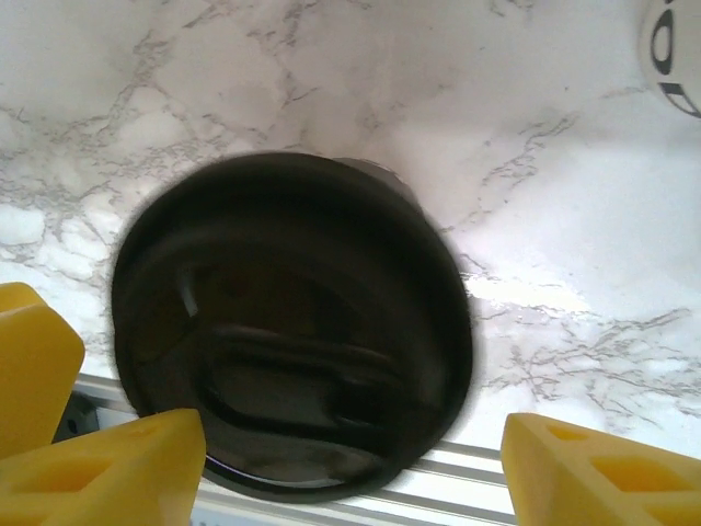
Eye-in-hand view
i need the depth for the spot at (446,50)
Answer in inches.
6.8
i need the depth for the spot at (249,270)
Answer in inches.
3.1
i need the depth for the spot at (474,253)
Answer in inches.
7.9
i need the depth for the spot at (554,240)
Answer in inches.
7.5
i need the depth for the spot at (108,206)
Answer in inches.
8.8
i need the depth for the spot at (560,169)
Answer in inches.
7.1
